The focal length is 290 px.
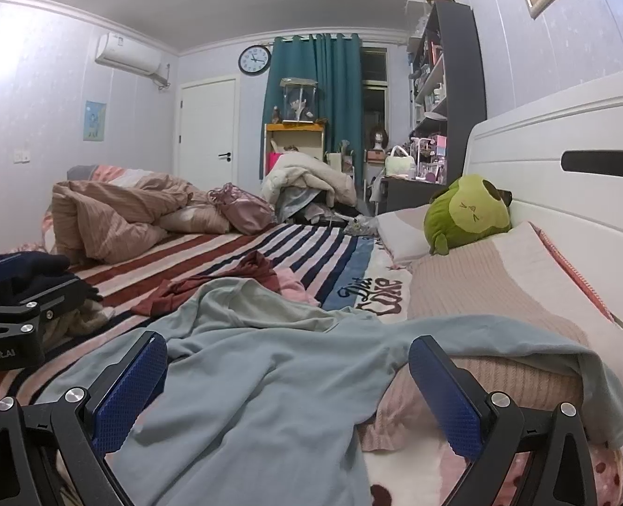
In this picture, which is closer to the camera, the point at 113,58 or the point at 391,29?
the point at 113,58

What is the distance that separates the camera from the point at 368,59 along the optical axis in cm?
275.3

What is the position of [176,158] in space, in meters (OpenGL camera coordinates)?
(-1.790, 1.273, -3.405)

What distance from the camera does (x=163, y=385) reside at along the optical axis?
32.3 cm

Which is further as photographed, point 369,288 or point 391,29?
point 391,29

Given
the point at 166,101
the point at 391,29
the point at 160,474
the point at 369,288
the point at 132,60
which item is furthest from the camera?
the point at 166,101

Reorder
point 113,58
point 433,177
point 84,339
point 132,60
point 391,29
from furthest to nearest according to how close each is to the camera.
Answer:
point 391,29 > point 132,60 > point 113,58 > point 433,177 > point 84,339

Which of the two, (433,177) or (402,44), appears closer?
(433,177)

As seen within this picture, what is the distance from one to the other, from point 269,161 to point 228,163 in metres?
0.645

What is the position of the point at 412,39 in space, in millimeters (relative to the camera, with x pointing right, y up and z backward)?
(901, 1784, -1827)

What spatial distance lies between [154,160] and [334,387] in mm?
3602

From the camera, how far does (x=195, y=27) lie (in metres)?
2.466

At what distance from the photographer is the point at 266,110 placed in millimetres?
2947

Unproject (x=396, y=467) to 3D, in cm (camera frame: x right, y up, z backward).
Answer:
(9.4, -22.2, -23.0)

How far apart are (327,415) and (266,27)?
3.731 meters

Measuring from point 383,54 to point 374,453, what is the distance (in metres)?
3.608

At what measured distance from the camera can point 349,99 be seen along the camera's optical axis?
2777 mm

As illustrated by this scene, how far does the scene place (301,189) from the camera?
199.7cm

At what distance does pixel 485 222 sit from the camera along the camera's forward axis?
0.736 meters

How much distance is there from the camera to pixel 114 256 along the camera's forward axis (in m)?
0.747

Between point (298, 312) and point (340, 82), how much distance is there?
2947 mm

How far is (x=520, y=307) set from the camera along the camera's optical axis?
403 millimetres

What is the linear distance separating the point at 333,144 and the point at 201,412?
299.7cm
